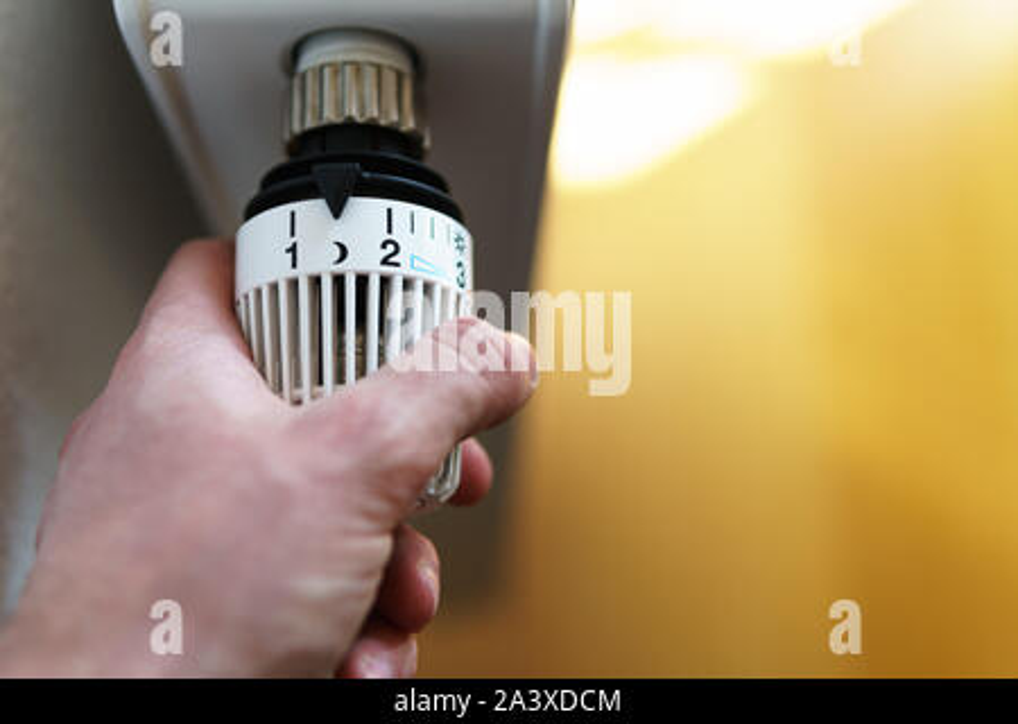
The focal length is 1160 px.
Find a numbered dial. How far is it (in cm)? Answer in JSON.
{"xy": [354, 243], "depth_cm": 25.6}
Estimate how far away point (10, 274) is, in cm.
27.8
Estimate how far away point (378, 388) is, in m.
0.241
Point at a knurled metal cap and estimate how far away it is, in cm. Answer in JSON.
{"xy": [354, 84], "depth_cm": 28.1}
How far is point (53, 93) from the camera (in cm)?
29.5
